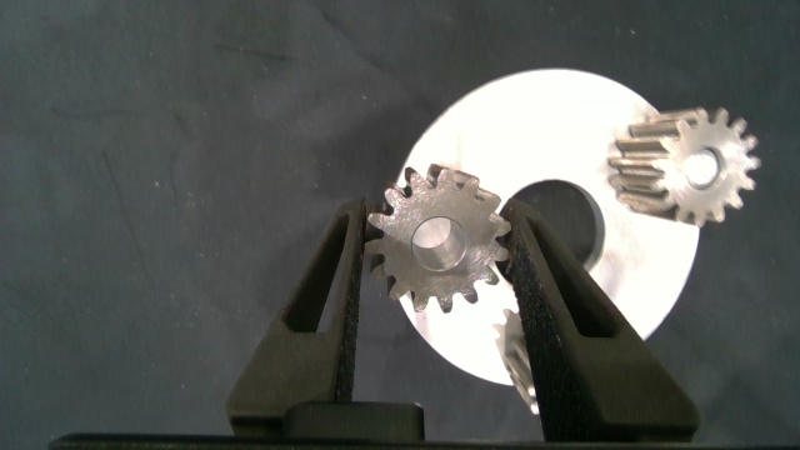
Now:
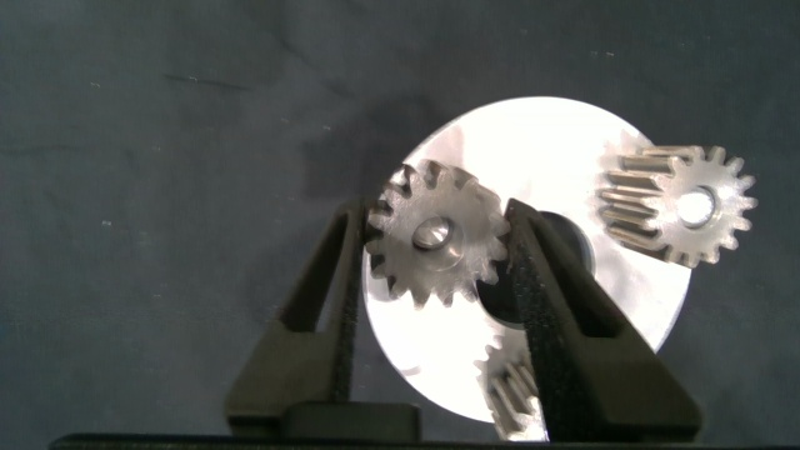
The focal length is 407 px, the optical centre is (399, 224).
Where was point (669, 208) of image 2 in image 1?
[676, 169]
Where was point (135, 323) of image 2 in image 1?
[180, 279]
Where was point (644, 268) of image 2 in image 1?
[653, 229]
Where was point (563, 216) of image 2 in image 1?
[576, 185]
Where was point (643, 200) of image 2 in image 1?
[651, 163]
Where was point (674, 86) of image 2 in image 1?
[679, 65]
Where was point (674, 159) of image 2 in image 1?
[680, 123]
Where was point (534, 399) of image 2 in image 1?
hidden
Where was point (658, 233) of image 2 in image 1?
[666, 193]
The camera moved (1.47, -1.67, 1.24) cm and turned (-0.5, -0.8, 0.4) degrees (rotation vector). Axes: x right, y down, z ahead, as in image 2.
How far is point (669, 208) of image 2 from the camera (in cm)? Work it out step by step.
In image 1: (676, 169)
Lens distortion: small
Without the rotation = (676, 169) rotated by (0.5, 0.8, -0.4) degrees = (684, 163)
Disparity in y = 163 − 208 = -45 px
Pixels from centre = 163 − 224 = -61 px
Depth = (focal length × move down − pixels from centre × move ahead) / disparity = (407 × (-1.67) − (-61) × 1.24) / (-45) = (-679.69 − (-75.64)) / (-45) = -604.05 / (-45) = 13.4 cm
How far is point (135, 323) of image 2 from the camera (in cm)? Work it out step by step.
In image 1: (180, 279)
Lens distortion: small
Without the rotation = (180, 279) rotated by (0.5, 0.8, -0.4) degrees = (188, 276)
Disparity in x = 188 − 135 = 53 px
Pixels from centre = 188 − 399 = -211 px
Depth = (focal length × move right − pixels from centre × move ahead) / disparity = (407 × 1.47 − (-211) × 1.24) / 53 = (598.29 − (-261.64)) / 53 = 859.93 / 53 = 16.2 cm
